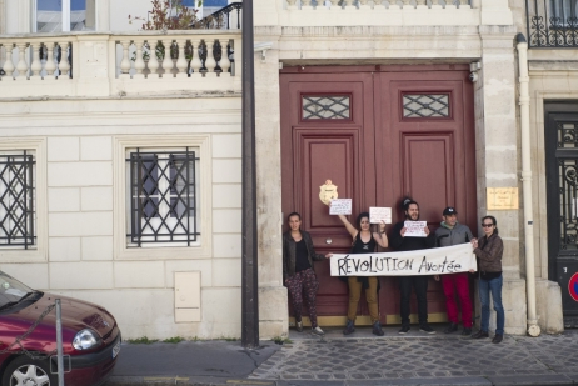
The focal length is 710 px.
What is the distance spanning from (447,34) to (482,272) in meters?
3.65

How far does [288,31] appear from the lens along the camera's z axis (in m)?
10.7

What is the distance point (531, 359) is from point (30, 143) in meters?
7.79

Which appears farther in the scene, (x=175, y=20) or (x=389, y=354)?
(x=175, y=20)

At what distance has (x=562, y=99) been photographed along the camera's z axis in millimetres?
11444

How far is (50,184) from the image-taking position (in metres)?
10.5

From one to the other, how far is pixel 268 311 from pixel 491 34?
5418mm

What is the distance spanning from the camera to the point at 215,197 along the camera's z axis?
10.7 metres

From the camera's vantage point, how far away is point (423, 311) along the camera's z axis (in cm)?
1091

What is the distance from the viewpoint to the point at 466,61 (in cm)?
1126

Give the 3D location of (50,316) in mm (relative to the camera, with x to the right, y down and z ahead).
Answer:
(-2592, 1348, 7567)

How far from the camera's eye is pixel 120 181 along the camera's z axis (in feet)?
34.8

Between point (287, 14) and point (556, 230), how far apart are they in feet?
17.9

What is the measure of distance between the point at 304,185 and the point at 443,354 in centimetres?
333

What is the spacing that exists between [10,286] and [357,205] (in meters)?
5.32

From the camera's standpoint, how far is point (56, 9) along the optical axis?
42.6 feet

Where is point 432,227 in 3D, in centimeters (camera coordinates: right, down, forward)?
(226, 56, 1128)

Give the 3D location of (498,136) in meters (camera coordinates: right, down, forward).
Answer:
(3.19, -0.86, 10.92)

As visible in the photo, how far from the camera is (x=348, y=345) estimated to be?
10147 mm
